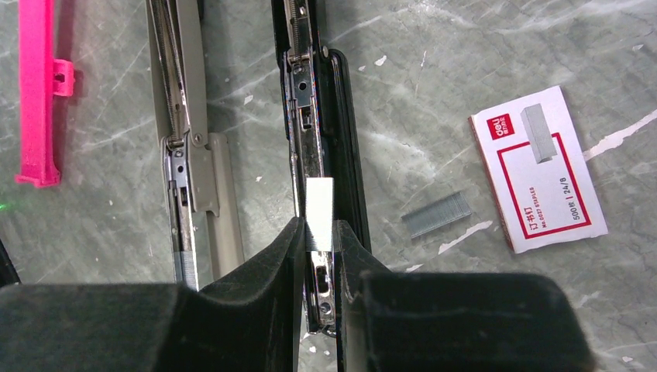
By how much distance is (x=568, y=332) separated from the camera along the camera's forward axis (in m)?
0.030

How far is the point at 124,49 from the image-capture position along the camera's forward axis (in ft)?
0.764

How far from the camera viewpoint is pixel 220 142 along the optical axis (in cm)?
20.6

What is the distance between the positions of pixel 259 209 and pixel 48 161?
0.559 ft

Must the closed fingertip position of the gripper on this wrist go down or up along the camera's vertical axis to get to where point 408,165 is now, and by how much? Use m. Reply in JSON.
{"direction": "up", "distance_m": 0.029}

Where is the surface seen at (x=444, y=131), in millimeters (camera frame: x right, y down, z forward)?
(56, -27, 173)

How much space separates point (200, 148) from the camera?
0.632ft

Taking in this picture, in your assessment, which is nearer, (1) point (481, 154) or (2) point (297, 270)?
(2) point (297, 270)

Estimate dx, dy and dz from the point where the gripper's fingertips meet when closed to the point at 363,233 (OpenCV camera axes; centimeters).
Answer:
(2.1, 0.8, 3.1)

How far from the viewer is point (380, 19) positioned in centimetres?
18.1

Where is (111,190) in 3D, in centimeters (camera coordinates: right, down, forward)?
(-16.0, 0.4, 23.9)

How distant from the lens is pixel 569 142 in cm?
14.7

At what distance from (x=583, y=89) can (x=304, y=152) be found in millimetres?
134

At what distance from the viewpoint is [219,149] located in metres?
0.204

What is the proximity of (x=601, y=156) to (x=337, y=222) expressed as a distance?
12.6cm

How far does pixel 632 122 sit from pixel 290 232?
0.521 ft

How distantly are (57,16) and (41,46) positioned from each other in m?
0.037

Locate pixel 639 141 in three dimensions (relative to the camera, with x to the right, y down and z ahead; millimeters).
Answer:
(137, -19, 149)

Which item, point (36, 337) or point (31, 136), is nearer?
point (36, 337)

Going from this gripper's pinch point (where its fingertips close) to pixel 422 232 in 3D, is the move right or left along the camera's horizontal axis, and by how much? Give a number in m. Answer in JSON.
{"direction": "right", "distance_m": 0.052}

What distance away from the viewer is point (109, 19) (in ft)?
0.775

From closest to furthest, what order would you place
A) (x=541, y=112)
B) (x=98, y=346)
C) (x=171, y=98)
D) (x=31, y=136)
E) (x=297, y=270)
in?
(x=98, y=346) < (x=297, y=270) < (x=541, y=112) < (x=171, y=98) < (x=31, y=136)

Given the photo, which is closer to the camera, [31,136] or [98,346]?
[98,346]

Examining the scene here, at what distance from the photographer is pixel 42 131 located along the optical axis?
0.236 metres

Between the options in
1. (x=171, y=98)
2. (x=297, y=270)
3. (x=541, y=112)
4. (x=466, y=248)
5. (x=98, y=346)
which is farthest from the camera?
(x=171, y=98)

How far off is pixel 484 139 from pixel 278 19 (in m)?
0.117

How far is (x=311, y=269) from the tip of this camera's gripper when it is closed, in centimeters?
2.7
